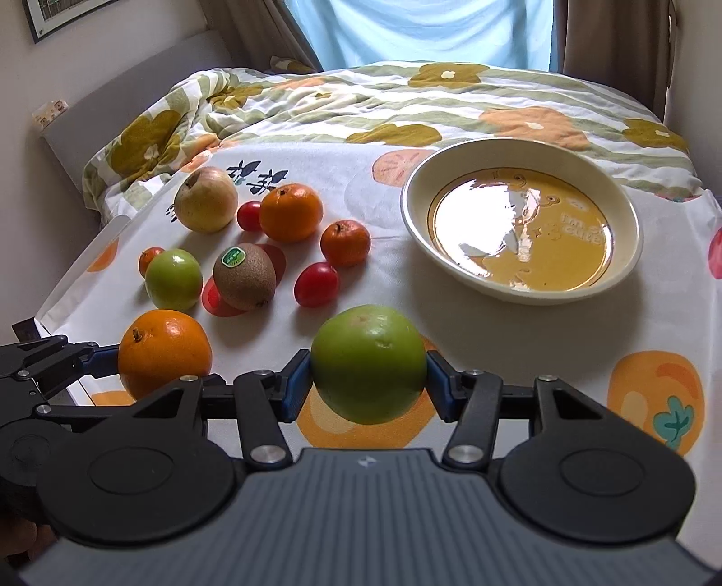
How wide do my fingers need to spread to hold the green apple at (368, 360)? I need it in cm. Just about 4.3 cm.
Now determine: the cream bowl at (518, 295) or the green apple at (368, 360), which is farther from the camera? Farther: the cream bowl
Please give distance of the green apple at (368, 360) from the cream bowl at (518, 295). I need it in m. It comes to 0.112 m.
